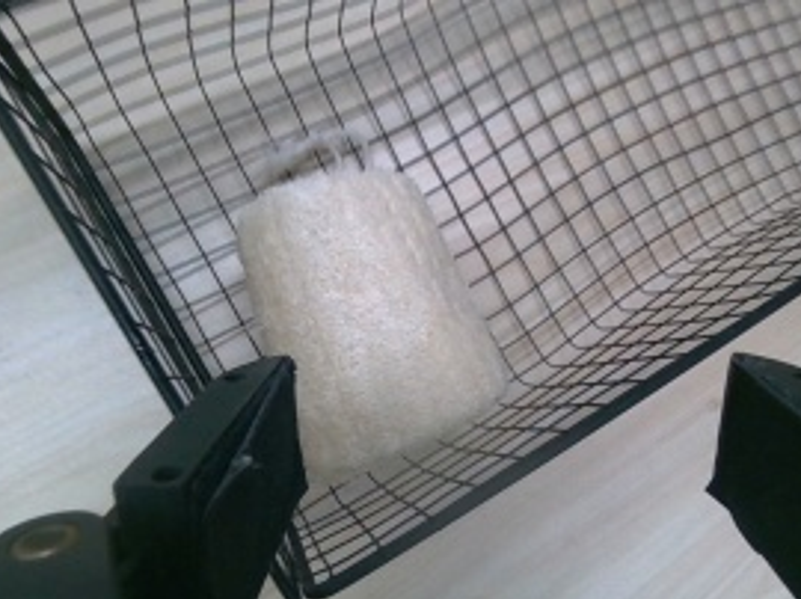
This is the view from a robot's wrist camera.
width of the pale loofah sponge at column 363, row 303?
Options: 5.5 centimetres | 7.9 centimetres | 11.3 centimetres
5.5 centimetres
